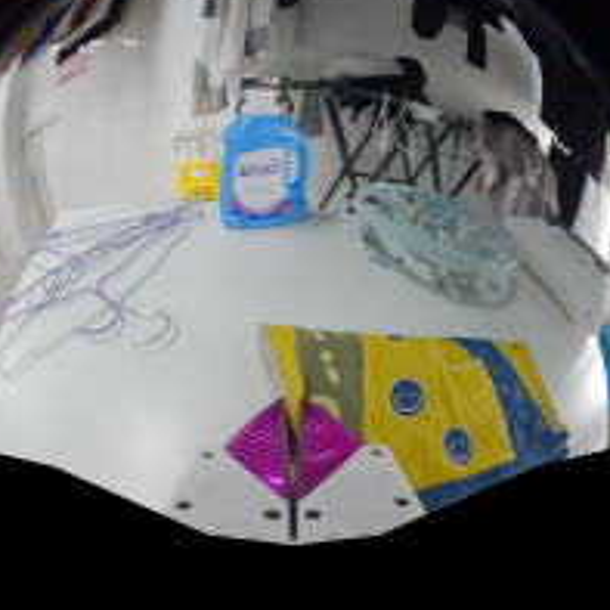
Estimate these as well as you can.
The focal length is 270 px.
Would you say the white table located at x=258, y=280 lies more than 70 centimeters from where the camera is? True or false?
false

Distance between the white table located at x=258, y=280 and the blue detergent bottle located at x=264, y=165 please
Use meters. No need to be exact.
0.18

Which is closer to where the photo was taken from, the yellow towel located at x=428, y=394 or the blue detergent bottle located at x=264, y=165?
yellow towel

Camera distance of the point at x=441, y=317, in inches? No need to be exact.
12

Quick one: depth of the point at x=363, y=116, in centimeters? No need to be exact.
118

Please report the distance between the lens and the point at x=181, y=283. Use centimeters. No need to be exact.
31

